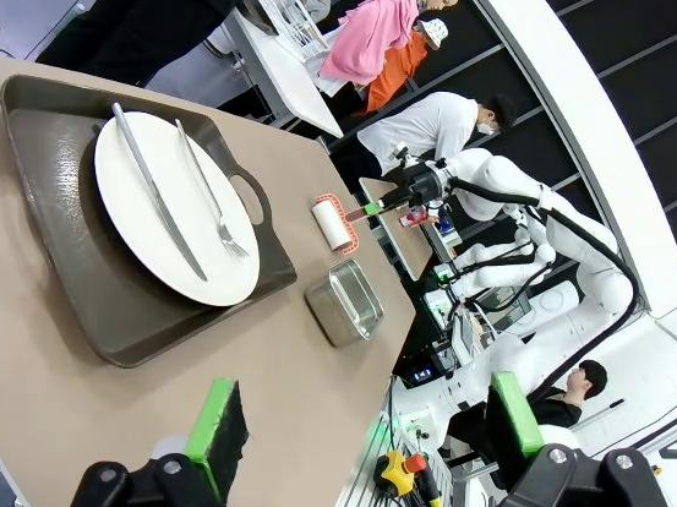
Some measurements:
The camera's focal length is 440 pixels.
### Give me the depth of the plate at column 152, row 225. Tell me briefly.
The plate at column 152, row 225 sits 16.9 inches from the camera.

### Give me the depth of the surface at column 616, row 23. Tell me briefly.
The surface at column 616, row 23 sits 147.1 inches from the camera.

### Give me the depth of the surface at column 651, row 37. Tell me briefly.
The surface at column 651, row 37 sits 142.3 inches from the camera.

### Give me the depth of the surface at column 307, row 459. Tell me briefly.
The surface at column 307, row 459 sits 18.8 inches from the camera.

### Give me the depth of the surface at column 109, row 153. Tell me briefly.
The surface at column 109, row 153 sits 16.0 inches from the camera.

### Give me the depth of the surface at column 129, row 276. Tell me briefly.
The surface at column 129, row 276 sits 15.0 inches from the camera.

